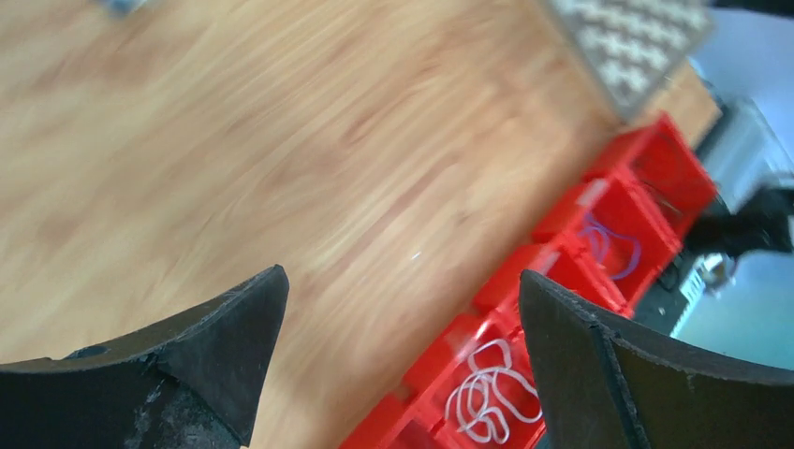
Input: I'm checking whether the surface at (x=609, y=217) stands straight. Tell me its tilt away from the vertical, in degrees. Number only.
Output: 3
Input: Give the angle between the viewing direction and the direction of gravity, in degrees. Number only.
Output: 20
